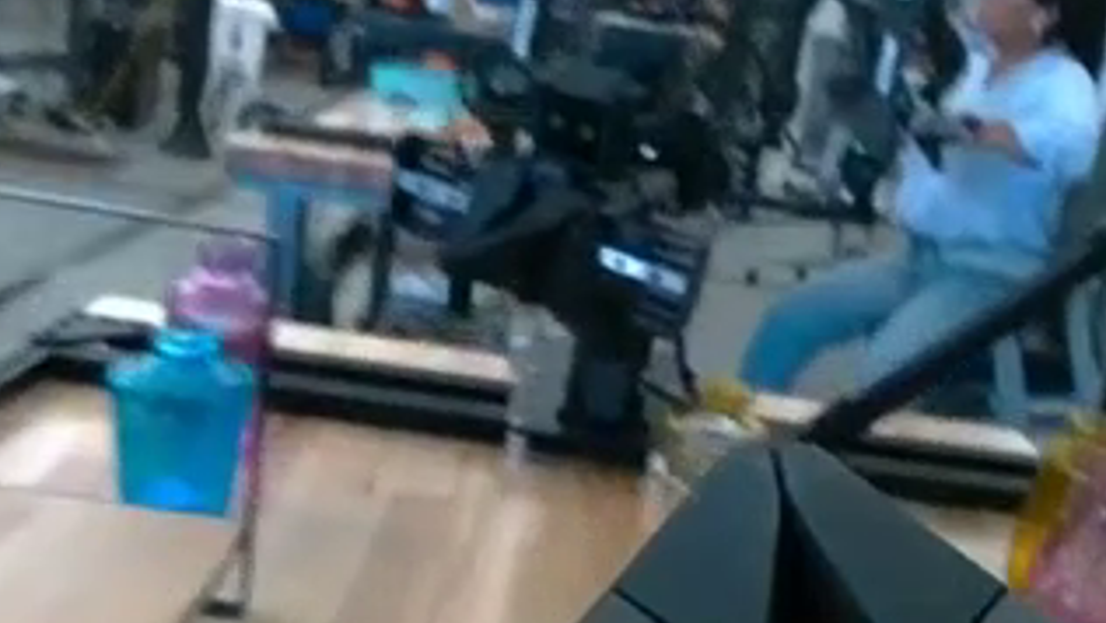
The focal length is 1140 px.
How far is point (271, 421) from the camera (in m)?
0.734
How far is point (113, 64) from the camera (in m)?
5.080
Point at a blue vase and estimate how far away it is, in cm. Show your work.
Location: (176, 386)
Edge pixels: (117, 421), (246, 421)
Size in the image = 246 − 117 = 129 px
Real size ≈ 6.2 cm
Distance from the camera = focal length × real size ÷ size in the image = 1140 × 6.2 ÷ 129 = 54.8 cm
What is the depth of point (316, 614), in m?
0.531
